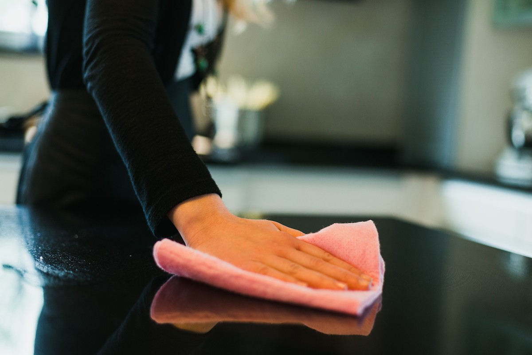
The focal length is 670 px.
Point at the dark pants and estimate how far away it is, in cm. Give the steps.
Pixel: (82, 155)
Opposite edges: (16, 196), (189, 92)
Apparent size = √((189 − 16)² + (196 − 92)²) = 202 px
Real size ≈ 30.6 cm
Depth = focal length × real size ÷ apparent size = 670 × 30.6 ÷ 202 = 101.5 cm
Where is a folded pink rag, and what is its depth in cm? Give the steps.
Pixel: (274, 289)
Opposite edges: (159, 266), (383, 268)
Apparent size = √((383 − 159)² + (268 − 266)²) = 224 px
Real size ≈ 18.0 cm
Depth = focal length × real size ÷ apparent size = 670 × 18.0 ÷ 224 = 53.8 cm
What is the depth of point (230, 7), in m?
1.137
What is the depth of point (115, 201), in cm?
102.8
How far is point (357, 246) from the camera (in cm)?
58.4
